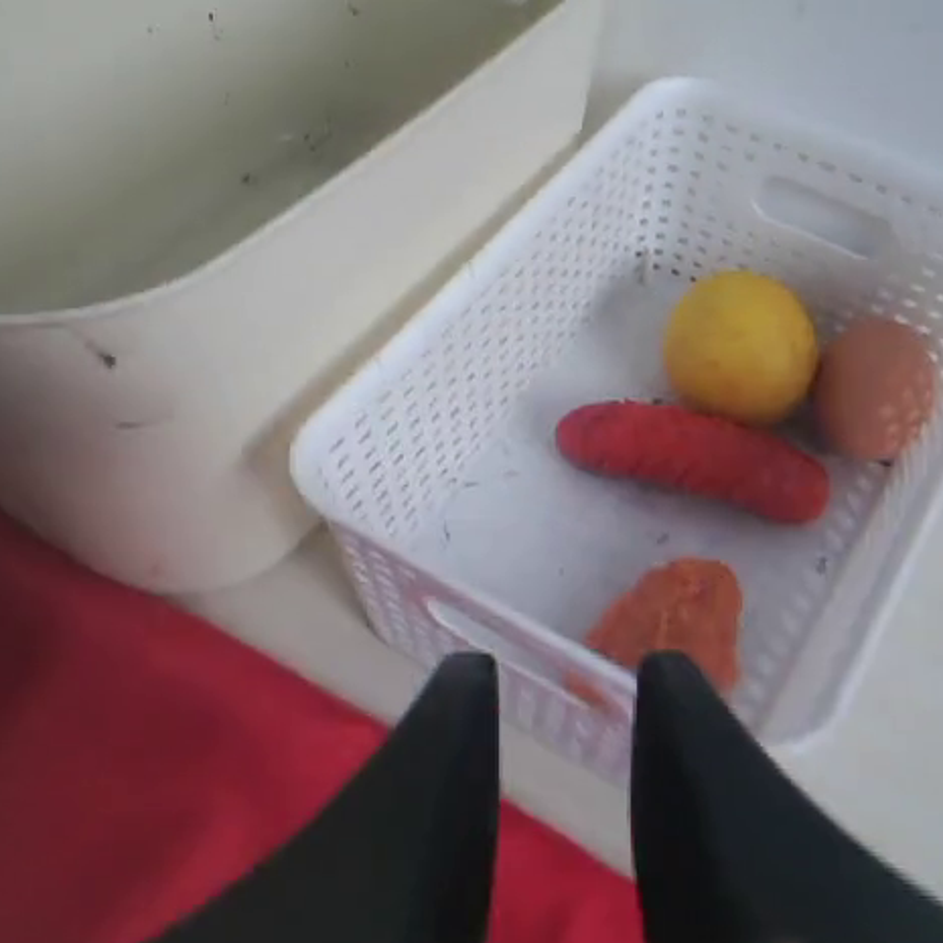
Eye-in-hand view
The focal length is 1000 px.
I need to line up with the egg seen at [875, 388]. How far sideways?
right: 110 mm

If you want to line up with the sausage seen at [694, 461], is it a left or a right move?
right

Along the tool's pointing axis, how far past the tip is the lemon seen at [737, 345]?
225 mm

